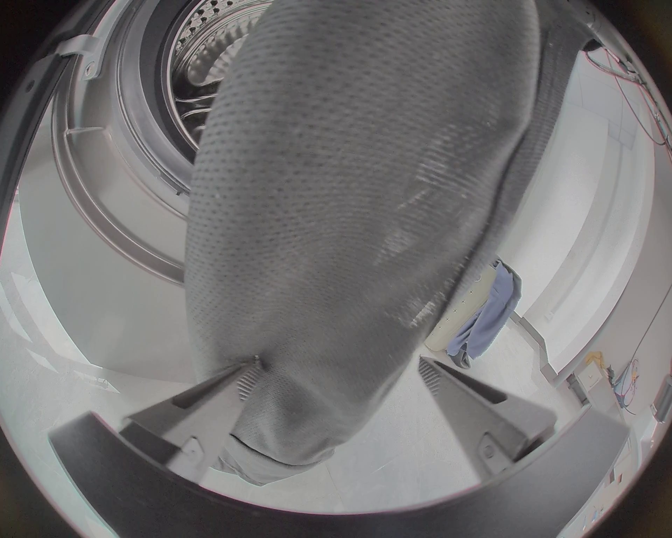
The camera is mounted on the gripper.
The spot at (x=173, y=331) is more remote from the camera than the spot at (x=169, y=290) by 25 millimetres.
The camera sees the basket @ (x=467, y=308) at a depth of 465 millimetres.
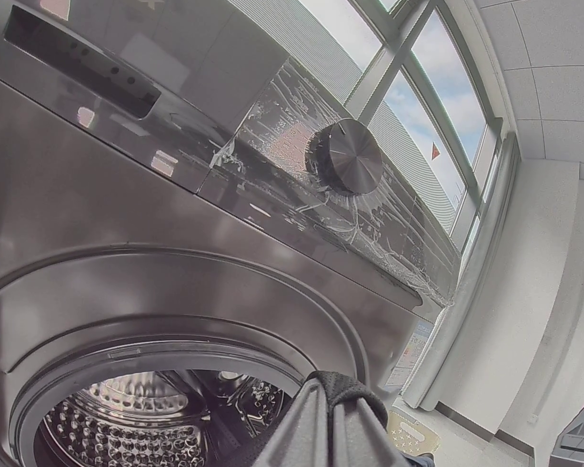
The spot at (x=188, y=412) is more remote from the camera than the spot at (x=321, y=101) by 294 millimetres.
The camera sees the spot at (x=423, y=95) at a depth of 1317 millimetres.
